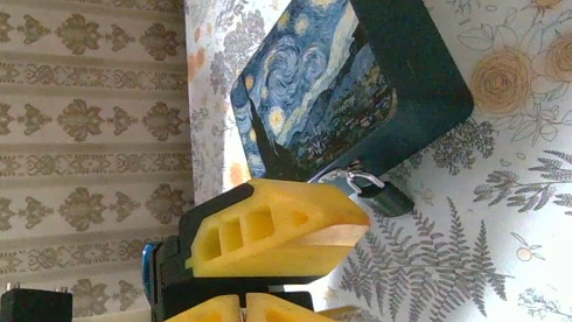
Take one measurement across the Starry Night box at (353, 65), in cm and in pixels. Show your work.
Physical size ≈ 18.5 cm
Edge pixels: (237, 127), (434, 23)
Apparent size = √((434 − 237)² + (127 − 23)²) = 223 px
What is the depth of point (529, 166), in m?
0.264
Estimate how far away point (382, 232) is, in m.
0.367
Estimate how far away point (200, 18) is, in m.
0.687
